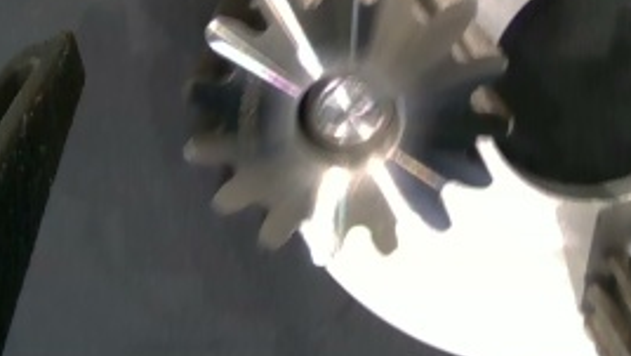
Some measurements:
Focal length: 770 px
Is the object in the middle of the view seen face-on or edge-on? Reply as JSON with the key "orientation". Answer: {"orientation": "face-on"}
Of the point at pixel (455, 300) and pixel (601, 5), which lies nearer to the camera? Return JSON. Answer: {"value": "pixel (601, 5)"}
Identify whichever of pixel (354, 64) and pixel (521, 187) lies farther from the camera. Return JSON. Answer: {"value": "pixel (521, 187)"}
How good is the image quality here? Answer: It is blurry, with strong glare washing out part of the view.
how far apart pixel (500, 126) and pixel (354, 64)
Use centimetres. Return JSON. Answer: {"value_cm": 2.6}
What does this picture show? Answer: A shiny metal gear with a round hub is seen close up, with a very bright curved area beside it, a dark round object at the right and a grey surface behind.
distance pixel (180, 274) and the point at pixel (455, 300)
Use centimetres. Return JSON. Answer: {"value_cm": 6.3}
